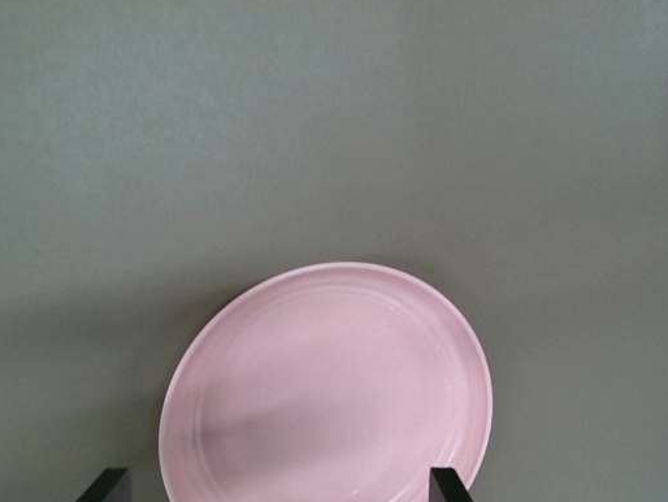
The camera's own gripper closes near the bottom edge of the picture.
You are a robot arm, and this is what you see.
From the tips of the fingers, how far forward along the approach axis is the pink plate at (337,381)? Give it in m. 0.143 m
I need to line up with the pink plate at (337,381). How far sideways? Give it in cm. 2.5 cm right
